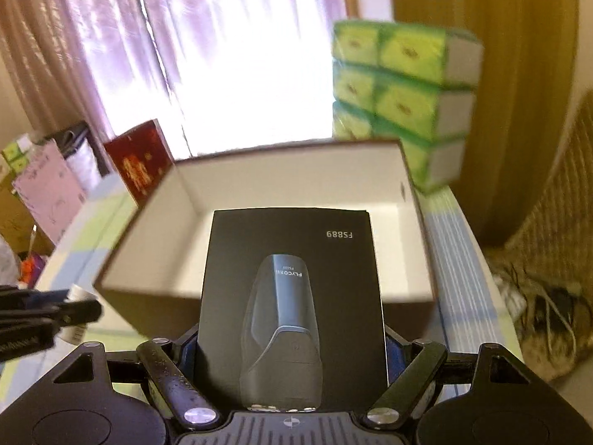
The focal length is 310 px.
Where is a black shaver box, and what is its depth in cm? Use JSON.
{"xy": [290, 336], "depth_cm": 10.5}
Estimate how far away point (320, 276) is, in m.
0.119
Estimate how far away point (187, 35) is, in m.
1.111
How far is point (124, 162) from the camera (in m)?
0.487
